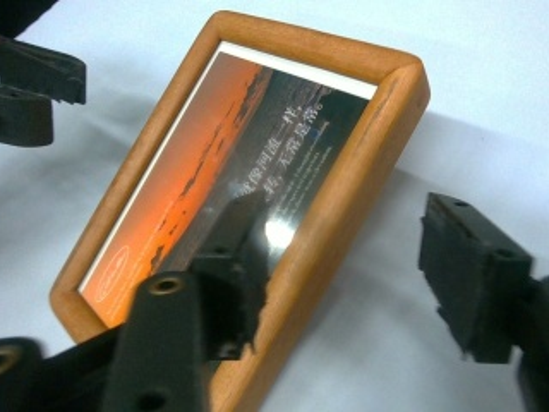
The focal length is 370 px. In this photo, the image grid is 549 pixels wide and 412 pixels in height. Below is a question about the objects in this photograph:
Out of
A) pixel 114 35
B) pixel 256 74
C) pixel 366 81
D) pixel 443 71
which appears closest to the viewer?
pixel 366 81

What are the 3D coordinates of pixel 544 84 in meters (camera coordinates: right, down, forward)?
(0.133, -0.059, 0.170)

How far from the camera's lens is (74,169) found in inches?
11.00

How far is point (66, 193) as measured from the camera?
26.9 cm

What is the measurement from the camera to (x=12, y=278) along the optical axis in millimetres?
245

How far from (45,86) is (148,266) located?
0.117 metres

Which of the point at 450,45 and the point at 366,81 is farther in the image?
the point at 450,45

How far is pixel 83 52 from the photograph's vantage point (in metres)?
0.368

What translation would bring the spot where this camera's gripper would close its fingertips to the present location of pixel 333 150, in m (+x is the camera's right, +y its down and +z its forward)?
(0.003, -0.027, 0.025)

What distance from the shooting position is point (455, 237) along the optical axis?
0.079 meters

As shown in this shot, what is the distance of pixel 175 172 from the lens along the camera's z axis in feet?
0.583

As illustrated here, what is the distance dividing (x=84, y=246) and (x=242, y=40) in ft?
0.410

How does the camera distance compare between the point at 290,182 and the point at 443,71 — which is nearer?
the point at 290,182

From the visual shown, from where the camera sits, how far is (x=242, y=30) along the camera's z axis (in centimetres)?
17.3

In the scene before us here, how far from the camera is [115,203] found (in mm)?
189

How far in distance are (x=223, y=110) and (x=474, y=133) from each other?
0.393 feet

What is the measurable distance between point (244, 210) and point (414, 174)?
0.368ft

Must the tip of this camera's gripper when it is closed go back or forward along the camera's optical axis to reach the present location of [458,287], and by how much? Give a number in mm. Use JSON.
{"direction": "back", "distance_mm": 34}

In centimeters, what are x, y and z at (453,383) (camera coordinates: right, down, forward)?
(6.5, 6.4, 12.9)

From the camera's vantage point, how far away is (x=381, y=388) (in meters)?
0.137

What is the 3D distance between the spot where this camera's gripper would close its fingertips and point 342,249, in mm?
30

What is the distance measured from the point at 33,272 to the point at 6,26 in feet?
1.174

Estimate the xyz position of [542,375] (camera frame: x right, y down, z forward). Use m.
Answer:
(0.044, 0.028, 0.057)

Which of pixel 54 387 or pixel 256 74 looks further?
pixel 256 74

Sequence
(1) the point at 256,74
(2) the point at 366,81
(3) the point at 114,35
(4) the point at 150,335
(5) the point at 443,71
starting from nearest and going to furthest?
(4) the point at 150,335, (2) the point at 366,81, (1) the point at 256,74, (5) the point at 443,71, (3) the point at 114,35

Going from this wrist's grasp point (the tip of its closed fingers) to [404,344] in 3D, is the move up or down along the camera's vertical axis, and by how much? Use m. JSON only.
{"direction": "down", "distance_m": 0.048}

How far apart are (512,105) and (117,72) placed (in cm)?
29.7
